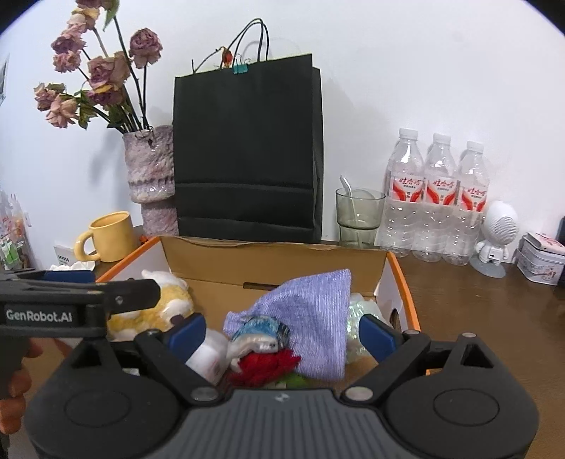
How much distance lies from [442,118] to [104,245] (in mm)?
673

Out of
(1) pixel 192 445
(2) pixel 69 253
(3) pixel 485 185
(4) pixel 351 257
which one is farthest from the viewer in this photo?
(2) pixel 69 253

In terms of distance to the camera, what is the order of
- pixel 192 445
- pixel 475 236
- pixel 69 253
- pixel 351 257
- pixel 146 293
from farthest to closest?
pixel 69 253, pixel 475 236, pixel 351 257, pixel 146 293, pixel 192 445

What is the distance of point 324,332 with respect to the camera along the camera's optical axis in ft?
0.703

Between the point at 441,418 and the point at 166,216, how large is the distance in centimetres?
55.0

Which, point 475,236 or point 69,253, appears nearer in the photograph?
point 475,236

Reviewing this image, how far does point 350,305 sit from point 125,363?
0.634ft

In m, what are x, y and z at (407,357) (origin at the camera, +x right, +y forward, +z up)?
(0.039, 0.071, -0.032)

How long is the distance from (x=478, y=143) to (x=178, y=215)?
0.558 meters

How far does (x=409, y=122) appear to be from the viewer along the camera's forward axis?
1.250ft

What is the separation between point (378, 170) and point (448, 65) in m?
0.257

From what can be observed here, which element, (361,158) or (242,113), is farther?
(361,158)

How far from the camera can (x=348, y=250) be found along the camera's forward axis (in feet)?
1.017

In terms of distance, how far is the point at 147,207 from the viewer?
0.486m

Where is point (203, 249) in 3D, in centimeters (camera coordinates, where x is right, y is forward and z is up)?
(-11.0, 35.4, 0.7)

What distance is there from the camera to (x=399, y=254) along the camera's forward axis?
45.0cm

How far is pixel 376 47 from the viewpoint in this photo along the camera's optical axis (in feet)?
1.092

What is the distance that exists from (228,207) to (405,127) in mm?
342

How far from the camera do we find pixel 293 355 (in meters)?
0.224

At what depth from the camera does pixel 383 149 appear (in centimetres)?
42.0

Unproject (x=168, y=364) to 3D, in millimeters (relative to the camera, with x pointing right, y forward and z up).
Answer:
(-33, 67, -32)

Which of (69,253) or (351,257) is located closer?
(351,257)

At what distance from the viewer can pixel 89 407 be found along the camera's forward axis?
4.0 cm
